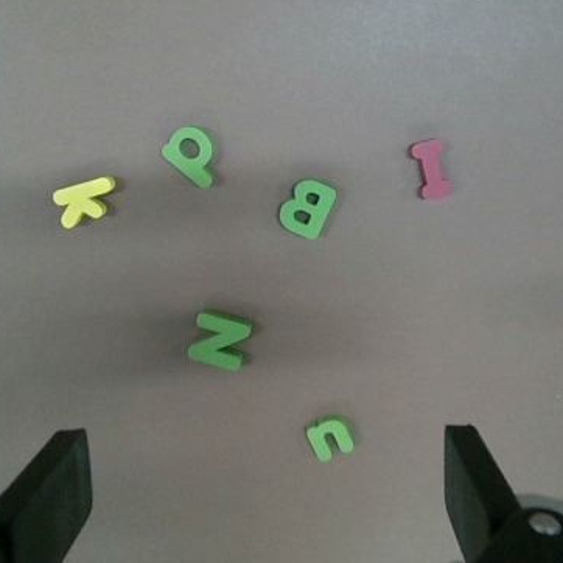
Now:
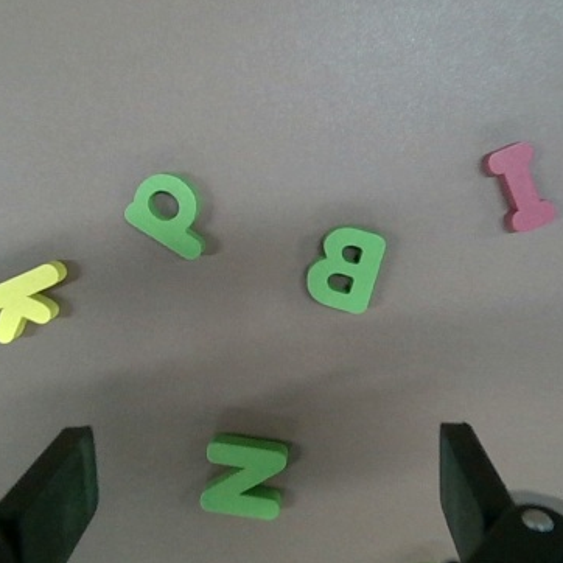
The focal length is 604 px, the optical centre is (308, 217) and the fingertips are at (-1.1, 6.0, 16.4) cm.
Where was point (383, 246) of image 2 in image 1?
[334, 196]
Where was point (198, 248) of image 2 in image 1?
[209, 180]
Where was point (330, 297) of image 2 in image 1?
[294, 226]
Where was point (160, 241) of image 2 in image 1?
[184, 172]
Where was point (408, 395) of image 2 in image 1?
[338, 301]
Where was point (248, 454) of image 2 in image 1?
[224, 324]
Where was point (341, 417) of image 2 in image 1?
[291, 309]
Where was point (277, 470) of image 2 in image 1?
[243, 337]
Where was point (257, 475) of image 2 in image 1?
[228, 338]
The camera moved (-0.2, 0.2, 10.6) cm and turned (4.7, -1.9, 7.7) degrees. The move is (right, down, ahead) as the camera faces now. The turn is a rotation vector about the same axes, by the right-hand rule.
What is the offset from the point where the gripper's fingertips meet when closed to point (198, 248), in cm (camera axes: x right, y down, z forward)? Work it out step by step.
Same point in image 1: (209, 180)
Lens distortion: small
With the camera's turn undone = (209, 180) rotated by (-4.7, 1.9, -7.7) degrees = (229, 242)
Shift in x = 229 - 198 = 31 px
Pixels from centre = 229 - 308 = -79 px
Depth = (focal length * move right - pixels from centre * move ahead) / shift = (604 * (-0.2) - (-79) * 10.6) / 31 = (-120.8 - (-837.4)) / 31 = 716.6 / 31 = 23.1 cm
Right of the camera = (x - centre x) * depth / focal length = (198 - 308) * 23.1 / 604 = -4.2 cm
Down from the camera = (y - centre y) * depth / focal length = (248 - 217) * 23.1 / 604 = 1.2 cm
Offset = (right, down, depth) - fingertips = (-4.2, 1.2, 23.1) - (-1.1, 6.0, 16.4) = (-3.1, -4.8, 6.7) cm
Between the fingers? no
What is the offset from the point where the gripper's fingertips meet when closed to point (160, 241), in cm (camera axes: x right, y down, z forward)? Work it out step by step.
Same point in image 1: (184, 172)
Lens distortion: small
With the camera's turn undone = (184, 172) rotated by (-4.7, 1.9, -7.7) degrees = (203, 237)
Shift in x = 203 - 160 = 43 px
Pixels from centre = 203 - 308 = -105 px
Depth = (focal length * move right - pixels from centre * move ahead) / shift = (604 * (-0.2) - (-105) * 10.6) / 43 = (-120.8 - (-1113)) / 43 = 992.2 / 43 = 23.1 cm
Right of the camera = (x - centre x) * depth / focal length = (160 - 308) * 23.1 / 604 = -5.7 cm
Down from the camera = (y - centre y) * depth / focal length = (241 - 217) * 23.1 / 604 = 0.9 cm
Offset = (right, down, depth) - fingertips = (-5.7, 0.9, 23.1) - (-1.1, 6.0, 16.4) = (-4.6, -5.1, 6.7) cm
Between the fingers? no
